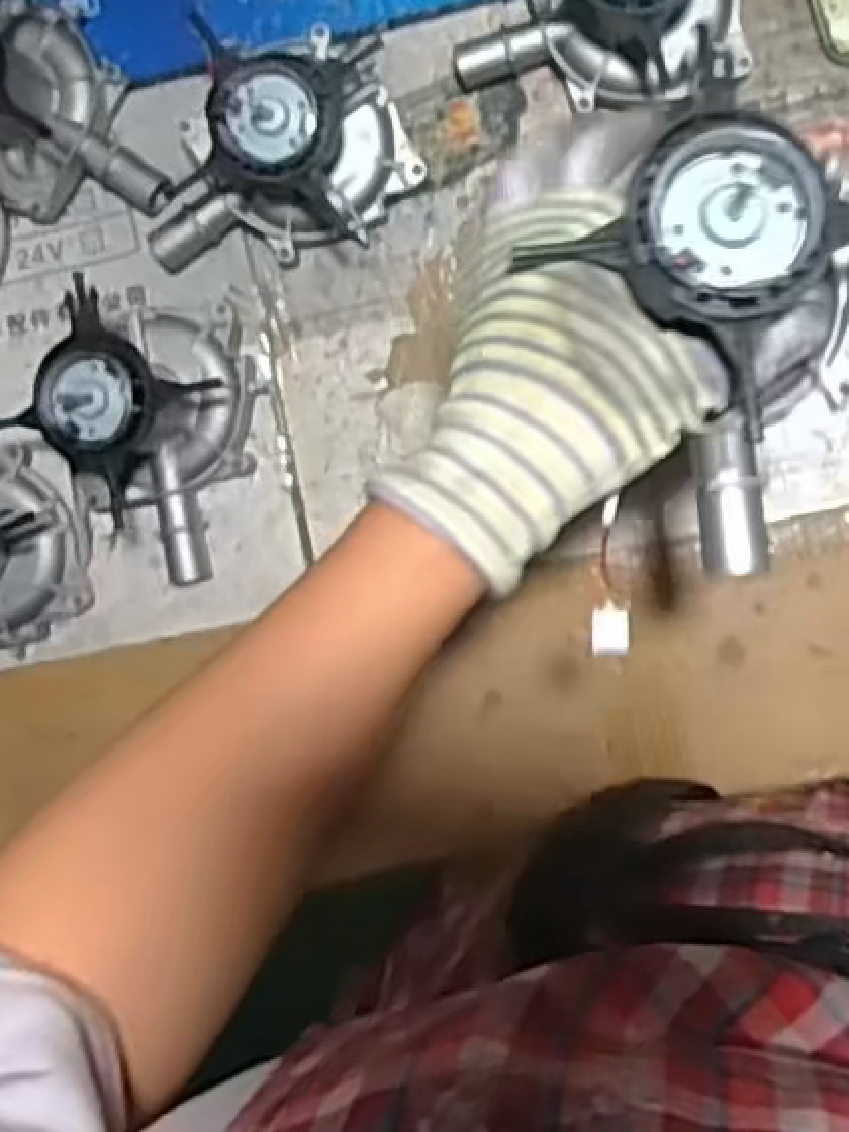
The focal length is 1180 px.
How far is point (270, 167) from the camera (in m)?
0.58
